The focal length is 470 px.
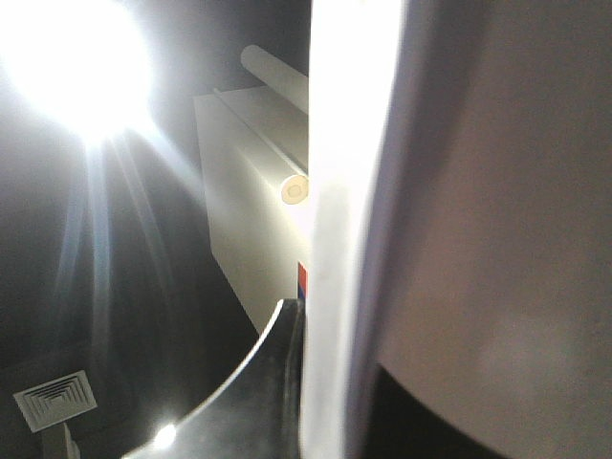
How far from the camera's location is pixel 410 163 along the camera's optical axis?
0.10 meters

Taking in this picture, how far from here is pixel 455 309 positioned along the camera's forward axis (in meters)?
0.12

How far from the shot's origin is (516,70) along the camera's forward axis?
0.10 metres

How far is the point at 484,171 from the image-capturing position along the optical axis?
0.11 meters

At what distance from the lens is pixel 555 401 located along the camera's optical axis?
0.13 m

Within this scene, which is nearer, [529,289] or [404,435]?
[404,435]

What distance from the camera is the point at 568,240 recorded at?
0.364ft

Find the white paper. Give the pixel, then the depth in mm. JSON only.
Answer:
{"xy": [339, 190], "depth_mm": 92}

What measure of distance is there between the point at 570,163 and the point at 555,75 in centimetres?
1.9

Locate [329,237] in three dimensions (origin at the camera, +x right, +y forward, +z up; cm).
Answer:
(0.5, 9.4, -0.5)

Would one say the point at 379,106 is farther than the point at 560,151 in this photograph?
No

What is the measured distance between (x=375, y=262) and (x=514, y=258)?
37 millimetres

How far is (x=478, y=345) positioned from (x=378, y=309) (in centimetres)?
2.9

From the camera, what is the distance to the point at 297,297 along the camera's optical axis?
4.221 ft

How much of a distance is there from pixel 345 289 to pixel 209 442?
0.04 metres

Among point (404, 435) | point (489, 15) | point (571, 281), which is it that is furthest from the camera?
point (571, 281)

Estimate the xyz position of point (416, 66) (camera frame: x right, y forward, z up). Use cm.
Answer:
(1.9, 8.4, 2.6)

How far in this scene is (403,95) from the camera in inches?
3.31
